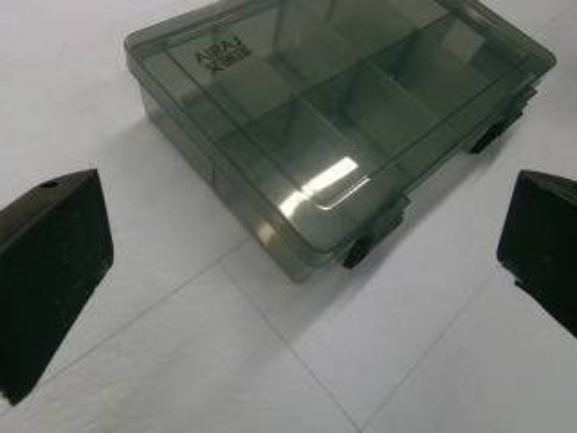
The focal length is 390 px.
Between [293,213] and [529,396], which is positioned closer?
[293,213]

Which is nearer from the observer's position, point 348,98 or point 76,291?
point 76,291

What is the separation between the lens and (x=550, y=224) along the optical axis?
76mm

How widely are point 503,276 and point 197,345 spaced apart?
0.157 metres

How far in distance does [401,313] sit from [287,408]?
6.8 centimetres

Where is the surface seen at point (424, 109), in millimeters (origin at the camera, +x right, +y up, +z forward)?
(66, 52, 192)

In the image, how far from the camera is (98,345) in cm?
15.4

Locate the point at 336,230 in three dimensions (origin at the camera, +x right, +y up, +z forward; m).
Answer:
(0.018, -0.005, 0.149)

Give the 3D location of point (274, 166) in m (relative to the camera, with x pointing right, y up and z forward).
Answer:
(-0.006, 0.020, 0.159)

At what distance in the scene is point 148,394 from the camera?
0.489ft

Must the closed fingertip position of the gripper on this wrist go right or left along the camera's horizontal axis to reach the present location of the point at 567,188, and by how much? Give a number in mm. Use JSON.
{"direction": "right", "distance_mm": 52}

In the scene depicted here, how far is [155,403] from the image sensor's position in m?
0.148

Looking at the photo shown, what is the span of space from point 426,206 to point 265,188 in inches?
4.20

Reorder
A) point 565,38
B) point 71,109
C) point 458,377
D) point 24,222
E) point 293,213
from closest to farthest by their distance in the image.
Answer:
point 24,222 < point 293,213 < point 458,377 < point 71,109 < point 565,38

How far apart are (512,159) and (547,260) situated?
197 mm

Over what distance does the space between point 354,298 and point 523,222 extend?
10.9 centimetres

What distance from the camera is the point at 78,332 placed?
15.4 cm

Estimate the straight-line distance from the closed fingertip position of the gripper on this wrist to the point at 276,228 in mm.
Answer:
46

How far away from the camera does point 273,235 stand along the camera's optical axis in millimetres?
172

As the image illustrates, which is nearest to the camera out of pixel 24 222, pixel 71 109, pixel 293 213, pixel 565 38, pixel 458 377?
pixel 24 222

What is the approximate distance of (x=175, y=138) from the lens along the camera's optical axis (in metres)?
0.196

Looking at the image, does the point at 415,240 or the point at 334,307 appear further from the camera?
the point at 415,240

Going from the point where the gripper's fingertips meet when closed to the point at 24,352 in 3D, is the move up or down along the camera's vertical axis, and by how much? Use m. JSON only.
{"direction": "down", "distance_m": 0.026}

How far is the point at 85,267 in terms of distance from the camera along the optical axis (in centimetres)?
7.8

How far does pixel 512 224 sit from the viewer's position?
85mm

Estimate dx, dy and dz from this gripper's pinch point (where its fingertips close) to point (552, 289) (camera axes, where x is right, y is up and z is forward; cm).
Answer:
(4.9, -1.9, -3.1)

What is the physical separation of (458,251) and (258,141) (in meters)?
0.121
